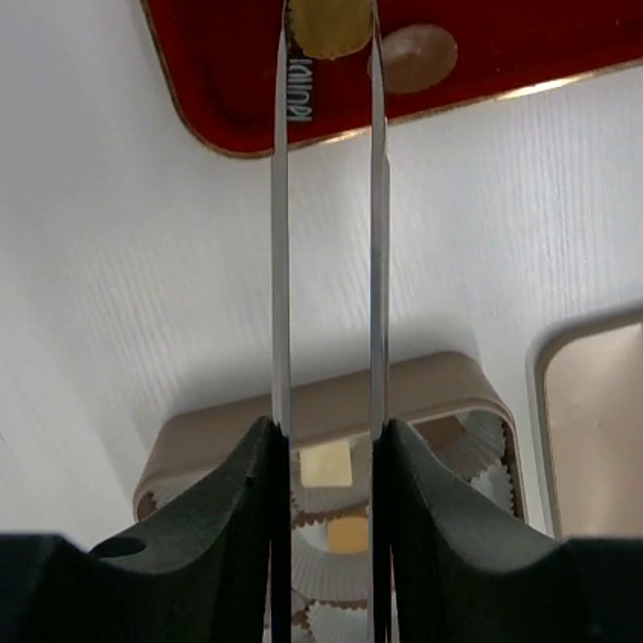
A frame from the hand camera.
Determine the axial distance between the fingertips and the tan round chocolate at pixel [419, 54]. about 6.7 in
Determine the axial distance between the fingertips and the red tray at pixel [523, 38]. about 7.5 in
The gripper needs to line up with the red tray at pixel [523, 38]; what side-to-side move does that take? right 3.3 in
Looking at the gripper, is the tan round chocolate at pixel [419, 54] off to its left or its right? right
